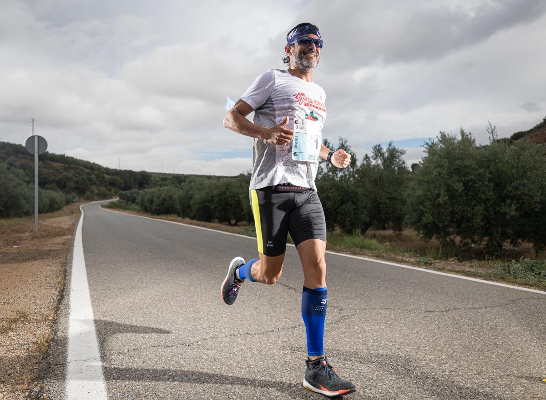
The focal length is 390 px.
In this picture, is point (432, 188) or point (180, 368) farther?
point (432, 188)

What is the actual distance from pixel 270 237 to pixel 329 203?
737 inches

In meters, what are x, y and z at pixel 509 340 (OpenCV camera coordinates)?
(1.95, 1.16, 3.25)

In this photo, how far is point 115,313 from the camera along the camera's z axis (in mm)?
3957

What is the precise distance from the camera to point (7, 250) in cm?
952

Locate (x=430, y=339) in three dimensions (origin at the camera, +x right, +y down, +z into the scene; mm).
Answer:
(1295, 1149, 3244)

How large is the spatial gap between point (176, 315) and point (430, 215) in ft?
40.8

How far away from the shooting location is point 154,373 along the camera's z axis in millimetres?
2564

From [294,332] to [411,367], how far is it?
103 centimetres

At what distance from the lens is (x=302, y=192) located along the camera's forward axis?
9.04 ft

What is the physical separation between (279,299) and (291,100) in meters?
2.60

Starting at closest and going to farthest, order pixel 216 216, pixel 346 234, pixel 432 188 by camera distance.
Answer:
pixel 432 188 → pixel 346 234 → pixel 216 216

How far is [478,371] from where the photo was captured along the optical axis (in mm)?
2645

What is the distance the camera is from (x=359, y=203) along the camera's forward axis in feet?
70.6

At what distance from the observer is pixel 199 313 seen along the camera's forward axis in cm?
394

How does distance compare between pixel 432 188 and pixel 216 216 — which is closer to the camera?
pixel 432 188

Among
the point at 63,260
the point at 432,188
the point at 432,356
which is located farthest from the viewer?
the point at 432,188

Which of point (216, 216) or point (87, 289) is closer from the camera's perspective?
point (87, 289)

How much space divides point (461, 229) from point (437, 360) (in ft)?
41.4

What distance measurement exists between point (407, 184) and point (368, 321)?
22.5 m

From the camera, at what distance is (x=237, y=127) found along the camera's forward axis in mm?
2650

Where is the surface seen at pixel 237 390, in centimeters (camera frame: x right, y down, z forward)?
(-21, 113, 233)

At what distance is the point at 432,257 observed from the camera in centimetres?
995
